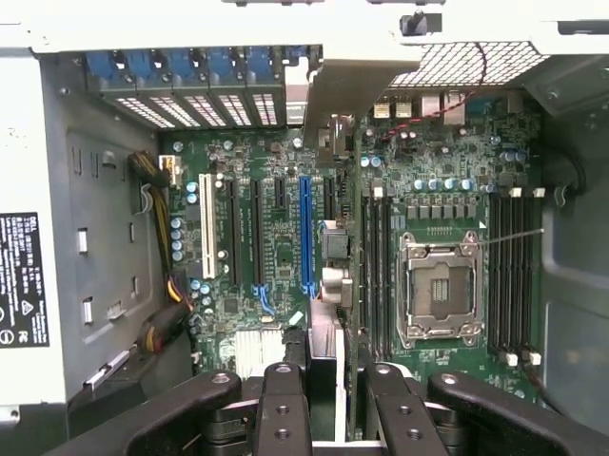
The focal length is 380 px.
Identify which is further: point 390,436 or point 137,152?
point 137,152

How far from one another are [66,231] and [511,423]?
0.20m

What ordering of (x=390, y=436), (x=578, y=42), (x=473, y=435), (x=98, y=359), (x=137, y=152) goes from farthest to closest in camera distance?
(x=137, y=152), (x=98, y=359), (x=578, y=42), (x=473, y=435), (x=390, y=436)

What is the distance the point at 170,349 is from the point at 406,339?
196 millimetres

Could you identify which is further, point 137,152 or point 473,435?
point 137,152

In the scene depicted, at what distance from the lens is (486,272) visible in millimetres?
328

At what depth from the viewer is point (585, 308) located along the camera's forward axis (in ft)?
0.93

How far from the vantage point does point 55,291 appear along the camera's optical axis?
17.6cm

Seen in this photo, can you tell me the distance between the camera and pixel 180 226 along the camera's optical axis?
0.32 metres

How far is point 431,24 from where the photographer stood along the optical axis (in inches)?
6.61

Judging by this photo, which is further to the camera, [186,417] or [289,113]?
[289,113]

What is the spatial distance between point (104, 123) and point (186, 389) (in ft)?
0.63

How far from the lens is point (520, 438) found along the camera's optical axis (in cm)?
8.3

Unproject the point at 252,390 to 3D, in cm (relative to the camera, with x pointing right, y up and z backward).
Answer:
(-1.4, -4.4, -10.4)

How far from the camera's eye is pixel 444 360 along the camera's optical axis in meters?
0.33

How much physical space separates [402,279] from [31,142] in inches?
10.78

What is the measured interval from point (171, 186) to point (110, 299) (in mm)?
118

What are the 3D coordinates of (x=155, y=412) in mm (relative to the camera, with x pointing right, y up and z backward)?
(-34, -41, -84)

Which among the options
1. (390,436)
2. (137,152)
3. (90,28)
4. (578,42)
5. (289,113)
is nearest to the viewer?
(390,436)

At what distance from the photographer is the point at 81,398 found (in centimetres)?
18.8

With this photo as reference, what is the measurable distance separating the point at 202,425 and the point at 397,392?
5.0cm

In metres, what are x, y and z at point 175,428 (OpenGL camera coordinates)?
(-0.029, -0.045, -0.085)

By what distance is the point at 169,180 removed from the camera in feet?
0.89
